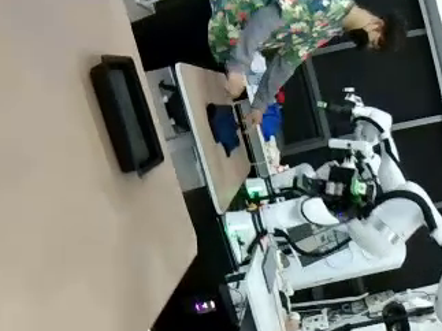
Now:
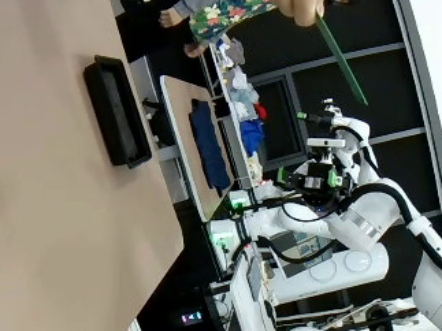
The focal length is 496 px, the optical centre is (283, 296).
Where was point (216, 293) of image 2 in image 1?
[231, 281]
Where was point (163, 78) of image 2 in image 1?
[179, 65]
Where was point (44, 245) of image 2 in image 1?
[45, 275]
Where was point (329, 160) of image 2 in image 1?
[351, 164]
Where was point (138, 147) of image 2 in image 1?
[150, 150]
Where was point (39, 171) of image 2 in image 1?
[38, 192]
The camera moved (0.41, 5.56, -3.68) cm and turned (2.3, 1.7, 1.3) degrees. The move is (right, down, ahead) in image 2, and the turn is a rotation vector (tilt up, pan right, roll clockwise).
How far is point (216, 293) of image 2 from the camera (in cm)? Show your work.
Match in image 1: (231, 281)
Lens distortion: small
Corrected for the turn = (231, 281) rotated by (-2.3, -1.7, -1.3) degrees = (216, 302)
Disparity in y = 302 - 293 = 9 px, too small to triangulate
Depth ≈ 225.5 cm
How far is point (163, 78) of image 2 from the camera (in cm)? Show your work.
Match in image 1: (179, 65)
Lens distortion: too large to triangulate
Depth ≈ 163.4 cm
